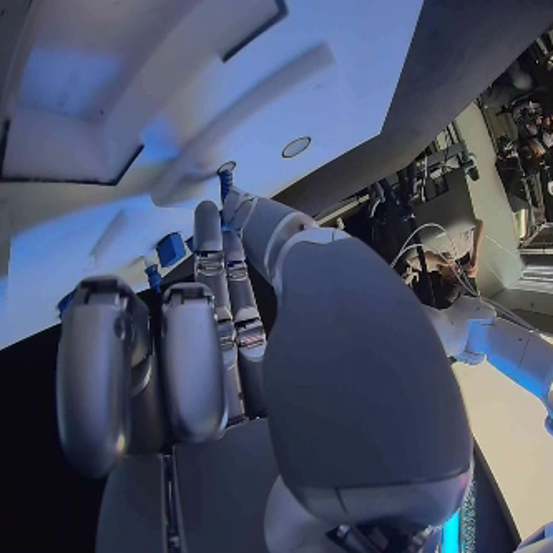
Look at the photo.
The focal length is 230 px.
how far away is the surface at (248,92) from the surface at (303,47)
28 mm
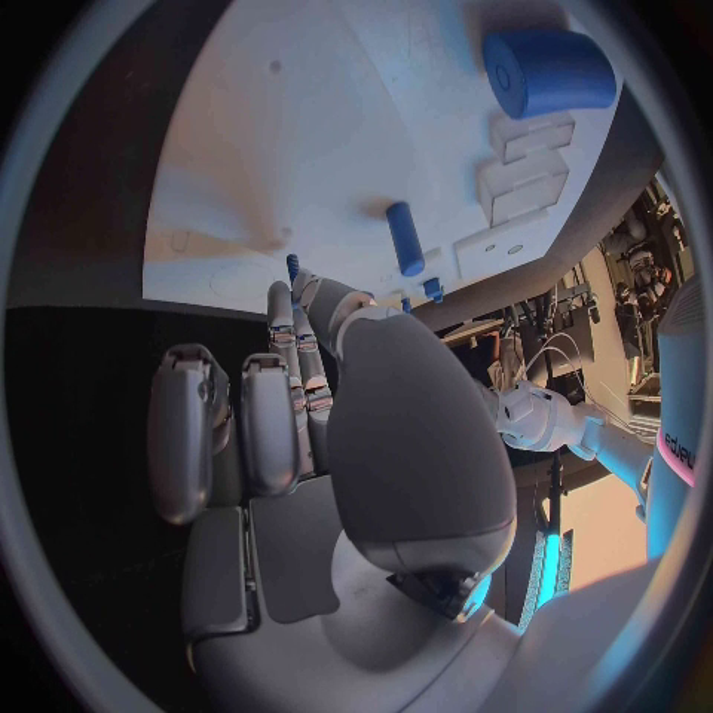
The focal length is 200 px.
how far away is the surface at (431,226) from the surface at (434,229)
6 mm
